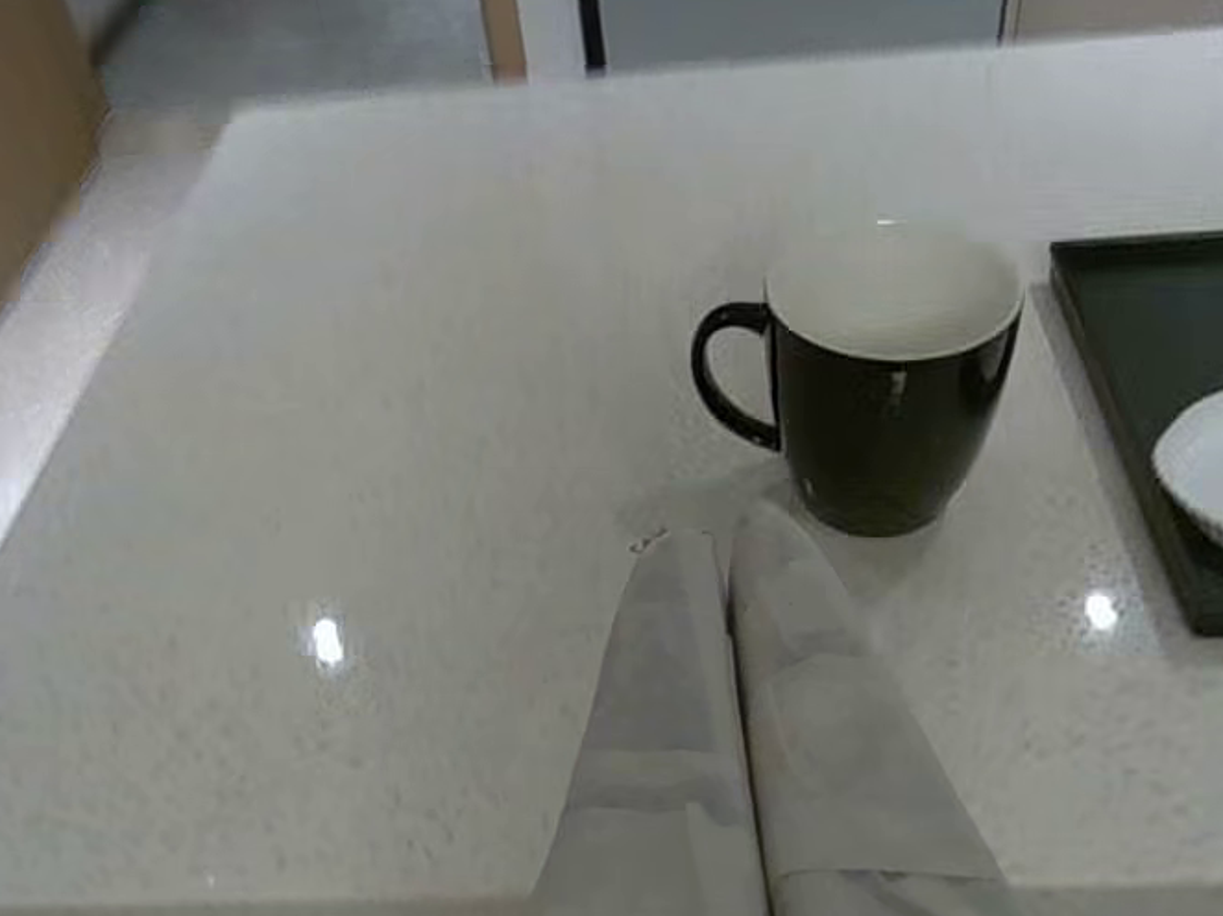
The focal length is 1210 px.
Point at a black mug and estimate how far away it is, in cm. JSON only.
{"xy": [885, 318], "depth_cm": 46.6}
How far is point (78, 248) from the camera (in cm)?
250.7
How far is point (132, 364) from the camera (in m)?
0.605
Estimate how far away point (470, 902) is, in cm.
39.1
